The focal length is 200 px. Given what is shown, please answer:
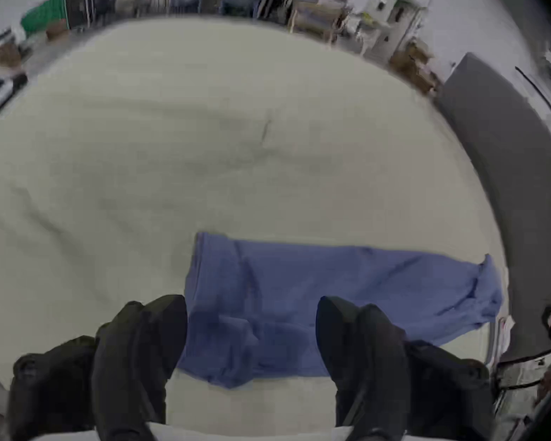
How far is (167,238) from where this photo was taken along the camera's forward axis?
17.8 cm

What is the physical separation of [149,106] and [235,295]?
305 mm

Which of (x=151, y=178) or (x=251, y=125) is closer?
(x=151, y=178)

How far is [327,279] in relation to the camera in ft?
0.677

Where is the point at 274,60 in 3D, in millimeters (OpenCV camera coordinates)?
(9, -423, 421)

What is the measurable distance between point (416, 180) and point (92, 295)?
1.819 ft

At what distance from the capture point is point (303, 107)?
13.37 inches

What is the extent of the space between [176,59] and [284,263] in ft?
1.578

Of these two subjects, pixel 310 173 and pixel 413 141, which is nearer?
pixel 310 173

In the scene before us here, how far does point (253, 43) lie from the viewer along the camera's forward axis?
45.6 cm

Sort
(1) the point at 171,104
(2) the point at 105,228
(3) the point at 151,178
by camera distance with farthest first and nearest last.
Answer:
(1) the point at 171,104
(3) the point at 151,178
(2) the point at 105,228

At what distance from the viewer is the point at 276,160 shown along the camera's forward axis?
25.9cm

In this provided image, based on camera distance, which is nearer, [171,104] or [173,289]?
[173,289]

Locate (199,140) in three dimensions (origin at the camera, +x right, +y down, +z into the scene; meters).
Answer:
(-0.099, -0.105, 0.237)

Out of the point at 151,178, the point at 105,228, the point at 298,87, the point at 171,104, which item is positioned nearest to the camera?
the point at 105,228

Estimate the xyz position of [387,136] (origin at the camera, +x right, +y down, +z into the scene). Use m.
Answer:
(0.266, -0.189, 0.398)

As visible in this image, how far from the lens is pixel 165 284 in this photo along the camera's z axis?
0.160 metres

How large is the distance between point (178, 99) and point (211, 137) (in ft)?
0.363

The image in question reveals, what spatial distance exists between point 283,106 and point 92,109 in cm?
34.6

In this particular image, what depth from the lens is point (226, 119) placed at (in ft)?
0.880

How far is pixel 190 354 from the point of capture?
0.461ft

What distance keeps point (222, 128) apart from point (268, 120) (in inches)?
3.08

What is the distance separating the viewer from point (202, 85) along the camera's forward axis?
0.957ft
